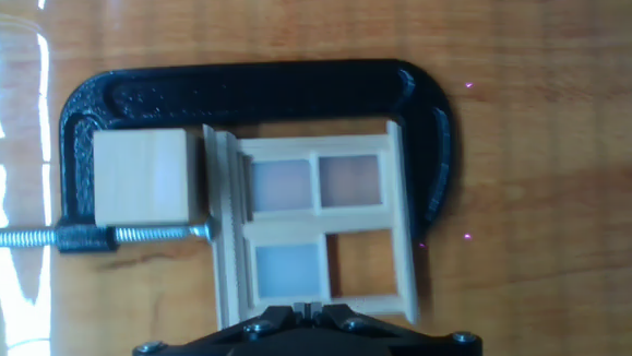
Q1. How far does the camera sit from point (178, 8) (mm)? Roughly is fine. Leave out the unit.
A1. 390

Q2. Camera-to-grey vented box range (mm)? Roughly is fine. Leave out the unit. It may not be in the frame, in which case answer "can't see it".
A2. can't see it

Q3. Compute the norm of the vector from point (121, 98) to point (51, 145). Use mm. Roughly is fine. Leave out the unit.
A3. 67

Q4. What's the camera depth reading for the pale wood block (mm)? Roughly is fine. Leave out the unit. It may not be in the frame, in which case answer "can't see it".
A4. 328

